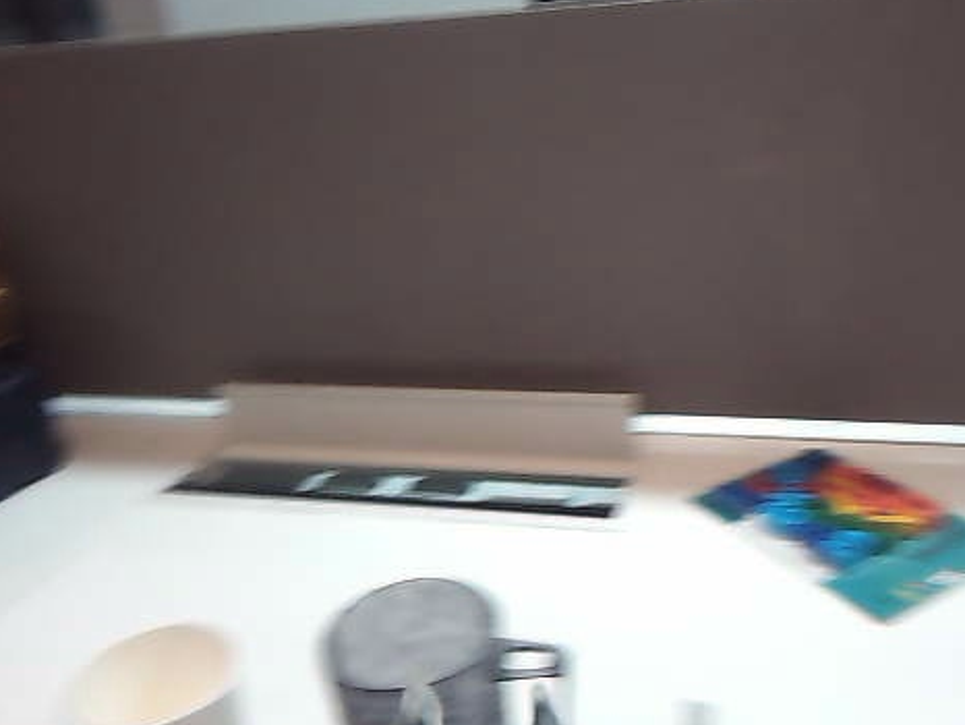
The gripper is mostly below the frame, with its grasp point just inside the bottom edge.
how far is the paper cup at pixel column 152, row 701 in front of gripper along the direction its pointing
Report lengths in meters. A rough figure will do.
0.22m

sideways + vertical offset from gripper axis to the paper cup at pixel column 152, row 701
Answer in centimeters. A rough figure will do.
left 19cm; down 29cm

